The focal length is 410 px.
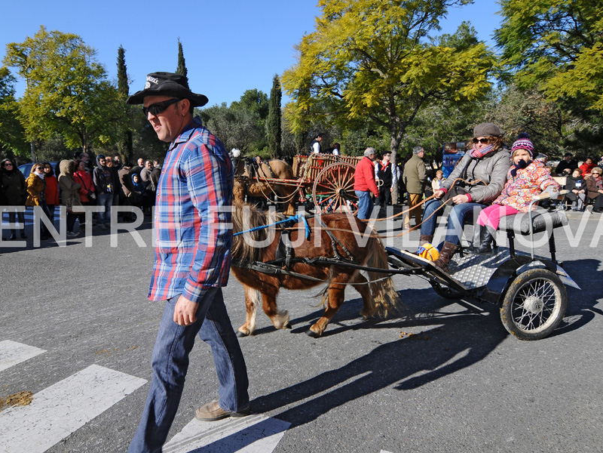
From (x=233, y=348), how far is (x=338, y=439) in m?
0.83

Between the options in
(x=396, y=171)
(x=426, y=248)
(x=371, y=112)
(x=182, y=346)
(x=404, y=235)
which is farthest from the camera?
(x=371, y=112)

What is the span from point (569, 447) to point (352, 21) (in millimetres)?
18427

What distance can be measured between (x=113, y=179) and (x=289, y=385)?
10.7 metres

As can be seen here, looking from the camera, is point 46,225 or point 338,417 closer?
point 338,417

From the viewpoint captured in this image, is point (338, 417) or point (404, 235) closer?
point (338, 417)

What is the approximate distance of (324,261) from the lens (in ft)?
11.9

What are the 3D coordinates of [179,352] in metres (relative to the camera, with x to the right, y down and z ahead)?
(-0.62, 0.64, 2.08)

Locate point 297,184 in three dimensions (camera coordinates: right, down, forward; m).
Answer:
(-0.13, -1.24, 12.23)

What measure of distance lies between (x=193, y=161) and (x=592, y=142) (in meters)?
25.4

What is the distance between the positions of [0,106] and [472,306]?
34.7m

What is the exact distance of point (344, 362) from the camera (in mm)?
3466

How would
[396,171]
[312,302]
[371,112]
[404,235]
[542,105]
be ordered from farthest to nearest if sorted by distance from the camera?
[542,105] → [371,112] → [396,171] → [404,235] → [312,302]

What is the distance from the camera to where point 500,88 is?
20232 mm

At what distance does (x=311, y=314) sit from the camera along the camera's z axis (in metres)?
4.63

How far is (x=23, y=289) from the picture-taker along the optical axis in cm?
559

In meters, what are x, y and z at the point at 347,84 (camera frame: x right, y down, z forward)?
(2.23, -6.98, 20.29)

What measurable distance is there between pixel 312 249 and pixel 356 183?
21.4 ft

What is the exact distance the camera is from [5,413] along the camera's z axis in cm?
269

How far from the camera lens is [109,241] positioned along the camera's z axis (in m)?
9.31

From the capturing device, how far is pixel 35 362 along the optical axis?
11.1 ft

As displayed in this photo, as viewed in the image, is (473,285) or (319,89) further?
(319,89)

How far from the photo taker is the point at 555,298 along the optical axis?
3.98 metres
